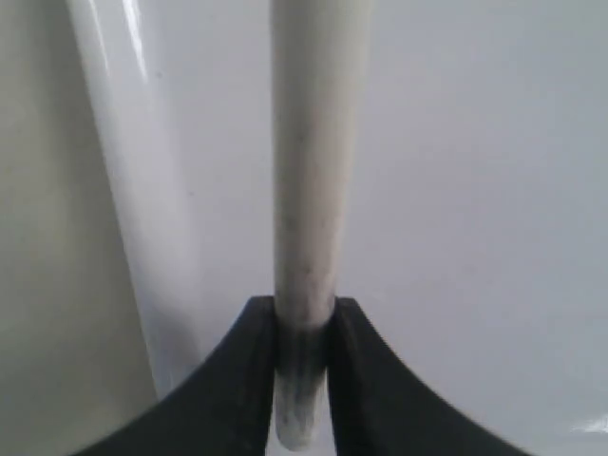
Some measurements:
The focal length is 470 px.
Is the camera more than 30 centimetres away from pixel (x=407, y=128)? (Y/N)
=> N
